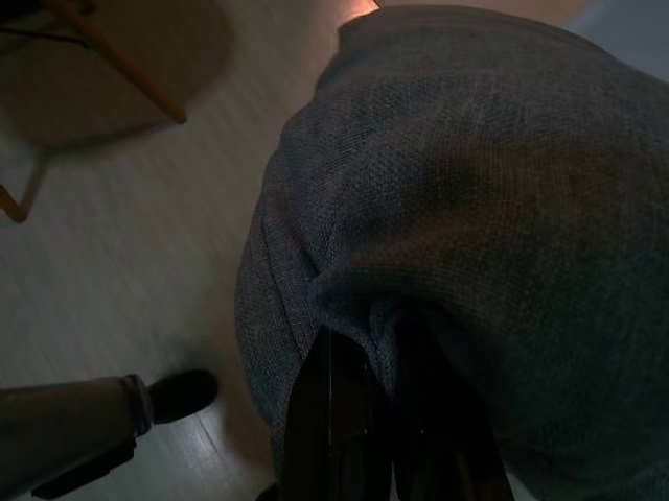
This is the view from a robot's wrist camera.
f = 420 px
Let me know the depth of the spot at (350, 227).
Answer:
8.1 cm.
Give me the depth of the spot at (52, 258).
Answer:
76.3 cm.
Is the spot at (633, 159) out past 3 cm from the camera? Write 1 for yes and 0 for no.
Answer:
1
